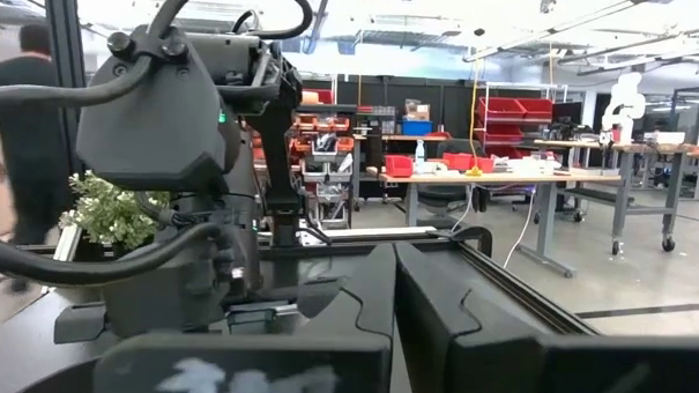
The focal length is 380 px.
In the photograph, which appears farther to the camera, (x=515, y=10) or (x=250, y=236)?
(x=515, y=10)

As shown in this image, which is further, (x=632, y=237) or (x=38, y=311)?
(x=632, y=237)

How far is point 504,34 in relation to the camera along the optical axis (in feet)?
15.349

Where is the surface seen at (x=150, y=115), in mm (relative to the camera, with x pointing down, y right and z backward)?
(-39, -95, -179)

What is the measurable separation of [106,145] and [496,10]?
5.098 metres

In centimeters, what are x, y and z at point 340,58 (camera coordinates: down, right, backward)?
(-175.1, -11.6, -473.2)

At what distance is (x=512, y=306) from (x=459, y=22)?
477.7cm

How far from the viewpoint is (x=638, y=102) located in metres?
2.837

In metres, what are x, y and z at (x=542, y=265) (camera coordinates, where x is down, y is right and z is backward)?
(0.507, 1.425, -2.740)

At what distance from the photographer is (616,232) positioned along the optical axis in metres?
2.914

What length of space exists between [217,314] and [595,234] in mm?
4076

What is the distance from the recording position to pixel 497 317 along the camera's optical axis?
2.48 inches

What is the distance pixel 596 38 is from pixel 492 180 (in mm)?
3832

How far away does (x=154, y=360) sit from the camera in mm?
36

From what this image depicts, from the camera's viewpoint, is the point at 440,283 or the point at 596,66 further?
the point at 596,66

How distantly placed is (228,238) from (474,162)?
252.3cm

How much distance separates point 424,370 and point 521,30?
5.444 meters

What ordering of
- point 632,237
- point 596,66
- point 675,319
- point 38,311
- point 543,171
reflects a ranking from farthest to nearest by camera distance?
1. point 596,66
2. point 632,237
3. point 543,171
4. point 675,319
5. point 38,311

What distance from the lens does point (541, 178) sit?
2.404m

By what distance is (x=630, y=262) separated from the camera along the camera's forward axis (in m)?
2.789

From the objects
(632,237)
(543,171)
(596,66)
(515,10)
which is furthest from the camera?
(596,66)

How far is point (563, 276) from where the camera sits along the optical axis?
8.312 feet

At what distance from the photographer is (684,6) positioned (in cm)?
431.3
